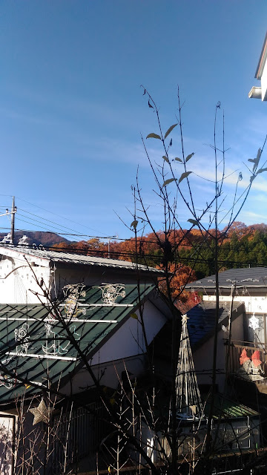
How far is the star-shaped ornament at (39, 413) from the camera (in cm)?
415.2
